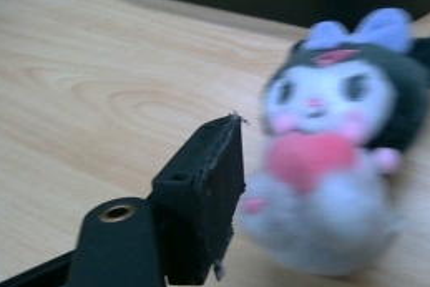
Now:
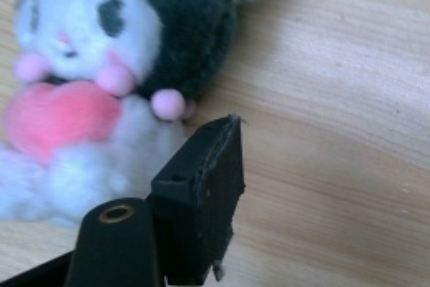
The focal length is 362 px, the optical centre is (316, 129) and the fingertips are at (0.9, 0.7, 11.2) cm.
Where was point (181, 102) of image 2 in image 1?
[399, 159]
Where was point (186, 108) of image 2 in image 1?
[400, 166]
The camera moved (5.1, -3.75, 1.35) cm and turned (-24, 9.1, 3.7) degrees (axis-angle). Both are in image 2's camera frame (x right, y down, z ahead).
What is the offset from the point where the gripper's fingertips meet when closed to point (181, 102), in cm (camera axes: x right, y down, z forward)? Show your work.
In image 1: (399, 159)
Lens distortion: small
With the camera's turn undone = (399, 159) rotated by (24, -9.1, -3.7) degrees = (339, 0)
Disparity in x = 339 - 181 = 158 px
Pixels from centre = 339 - 316 = 23 px
Depth = (focal length · move right - pixels from centre · move ahead) / disparity = (362 · 5.1 - 23 · 1.35) / 158 = (1846.2 - 31.05) / 158 = 1815.15 / 158 = 11.5 cm
Right of the camera = (x - centre x) · depth / focal length = (181 - 316) · 11.5 / 362 = -4.3 cm
Down from the camera = (y - centre y) · depth / focal length = (102 - 129) · 11.5 / 362 = -0.9 cm
From the fingertips = (right, down, depth) - fingertips = (-4.3, -0.9, 11.5) - (0.9, 0.7, 11.2) = (-5.2, -1.6, 0.3) cm
Between the fingers? no
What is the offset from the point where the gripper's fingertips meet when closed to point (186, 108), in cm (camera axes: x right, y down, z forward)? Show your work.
In image 1: (400, 166)
Lens distortion: small
With the camera's turn undone = (400, 166) rotated by (24, -9.1, -3.7) degrees = (340, 7)
Disparity in x = 340 - 186 = 154 px
Pixels from centre = 340 - 316 = 24 px
Depth = (focal length · move right - pixels from centre · move ahead) / disparity = (362 · 5.1 - 24 · 1.35) / 154 = (1846.2 - 32.4) / 154 = 1813.8 / 154 = 11.8 cm
Right of the camera = (x - centre x) · depth / focal length = (186 - 316) · 11.8 / 362 = -4.2 cm
Down from the camera = (y - centre y) · depth / focal length = (108 - 129) · 11.8 / 362 = -0.7 cm
From the fingertips = (right, down, depth) - fingertips = (-4.2, -0.7, 11.8) - (0.9, 0.7, 11.2) = (-5.1, -1.4, 0.6) cm
Between the fingers? no
